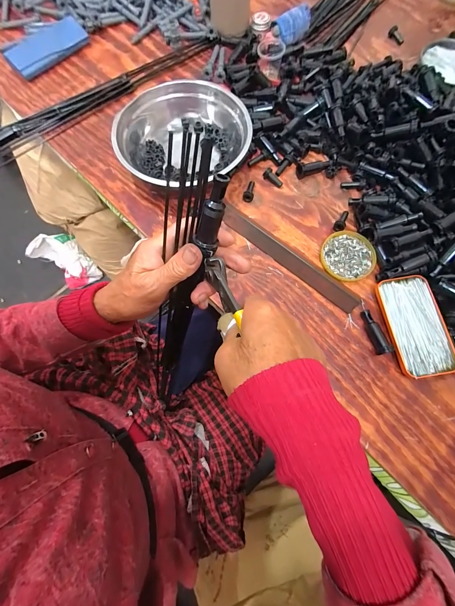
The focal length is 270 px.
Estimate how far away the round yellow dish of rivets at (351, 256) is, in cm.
43.4
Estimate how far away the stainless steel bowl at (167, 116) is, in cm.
46.8
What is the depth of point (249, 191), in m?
0.461
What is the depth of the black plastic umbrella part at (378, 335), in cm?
39.2
